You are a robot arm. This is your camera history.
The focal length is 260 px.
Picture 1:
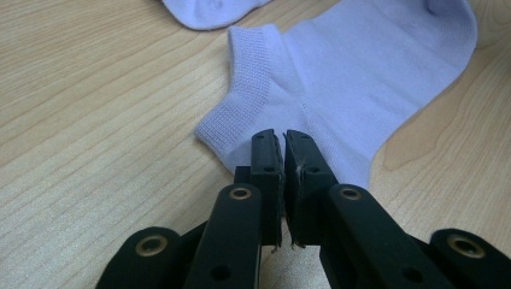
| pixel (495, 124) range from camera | 146 mm. |
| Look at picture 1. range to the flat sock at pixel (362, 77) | 144 mm. |
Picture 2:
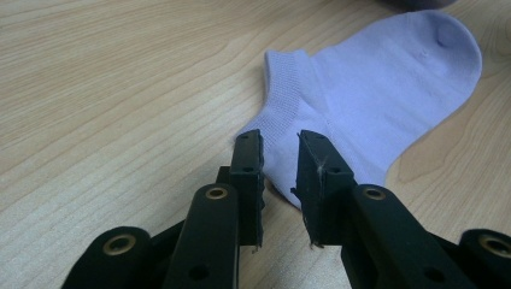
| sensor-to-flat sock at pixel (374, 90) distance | 165 mm. |
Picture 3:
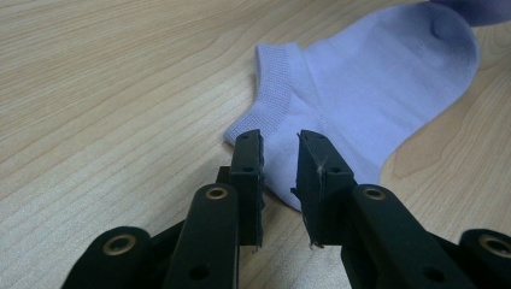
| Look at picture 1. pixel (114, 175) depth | 102 mm. |
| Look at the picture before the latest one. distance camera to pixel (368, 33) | 187 mm. |
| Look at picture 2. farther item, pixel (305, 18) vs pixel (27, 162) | Pixel (305, 18). |
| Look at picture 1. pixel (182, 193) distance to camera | 103 mm. |
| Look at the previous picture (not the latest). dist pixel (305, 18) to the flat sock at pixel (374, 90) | 77 mm. |
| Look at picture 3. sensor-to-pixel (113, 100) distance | 130 mm. |
